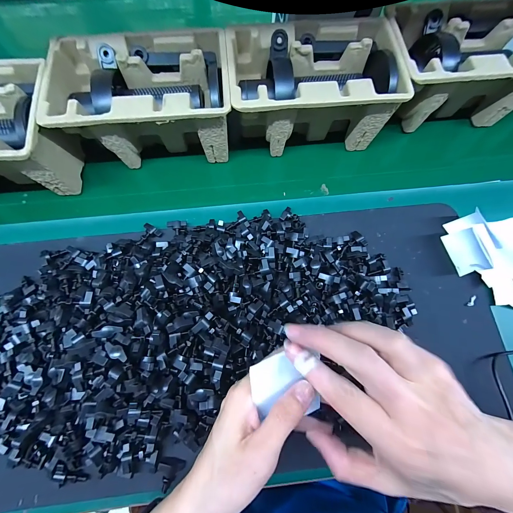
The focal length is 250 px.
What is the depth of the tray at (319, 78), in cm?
36.7
